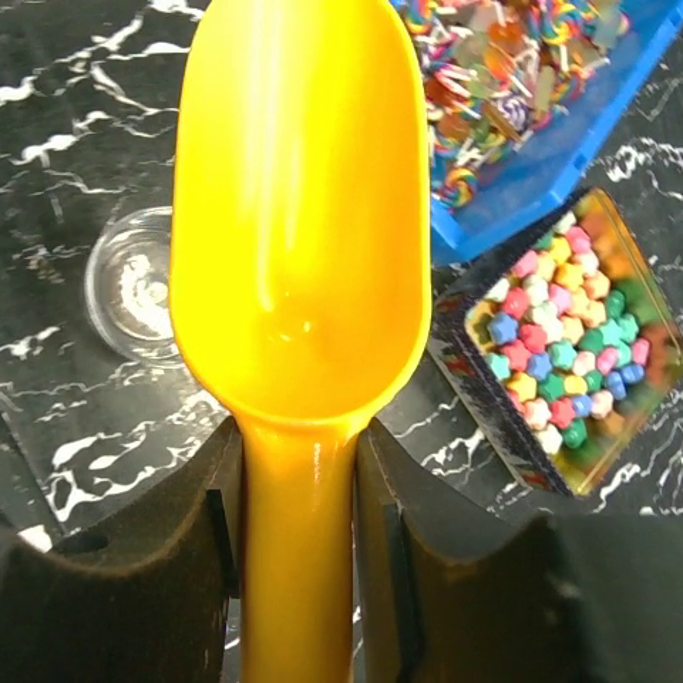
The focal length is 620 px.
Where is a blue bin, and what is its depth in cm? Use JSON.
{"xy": [528, 184], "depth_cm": 37.9}
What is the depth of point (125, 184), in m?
0.362
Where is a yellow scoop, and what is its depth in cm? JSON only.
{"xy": [298, 242], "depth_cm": 15.8}
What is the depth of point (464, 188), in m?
0.417
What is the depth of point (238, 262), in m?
0.153
